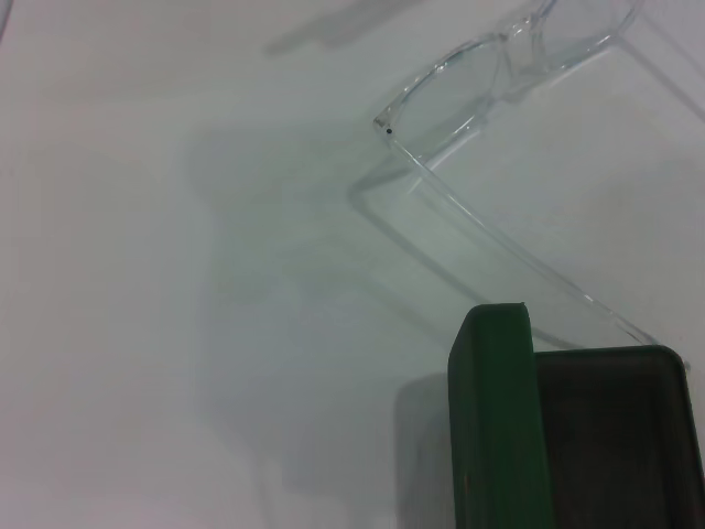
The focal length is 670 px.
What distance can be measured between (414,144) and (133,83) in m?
0.15

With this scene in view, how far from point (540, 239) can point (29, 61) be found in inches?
10.94

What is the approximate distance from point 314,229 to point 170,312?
0.07 m

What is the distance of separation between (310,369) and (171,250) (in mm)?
87

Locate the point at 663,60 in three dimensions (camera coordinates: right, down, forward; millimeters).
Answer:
(145, -94, 307)

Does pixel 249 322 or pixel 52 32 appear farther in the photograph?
pixel 52 32

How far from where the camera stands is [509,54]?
12.59 inches

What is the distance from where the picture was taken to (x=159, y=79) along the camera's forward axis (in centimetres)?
34.3

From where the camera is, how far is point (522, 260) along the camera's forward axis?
28.2cm

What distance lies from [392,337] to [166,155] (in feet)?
0.47

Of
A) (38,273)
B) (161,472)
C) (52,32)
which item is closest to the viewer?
(161,472)

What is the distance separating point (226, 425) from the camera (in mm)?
273

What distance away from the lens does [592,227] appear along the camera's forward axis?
0.28 m

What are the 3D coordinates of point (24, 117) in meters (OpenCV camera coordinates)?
(-0.163, -0.077, 0.345)

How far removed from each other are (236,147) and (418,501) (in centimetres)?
18.0

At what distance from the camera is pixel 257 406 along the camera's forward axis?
0.27 m

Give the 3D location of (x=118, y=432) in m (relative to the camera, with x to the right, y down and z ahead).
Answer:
(-0.093, 0.068, 0.278)

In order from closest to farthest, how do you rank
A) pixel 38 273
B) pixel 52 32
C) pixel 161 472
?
1. pixel 161 472
2. pixel 38 273
3. pixel 52 32

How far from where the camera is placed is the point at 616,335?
0.874 ft

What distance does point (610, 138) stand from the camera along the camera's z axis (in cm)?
29.7

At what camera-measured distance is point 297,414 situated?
0.27 meters

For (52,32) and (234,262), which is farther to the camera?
(52,32)
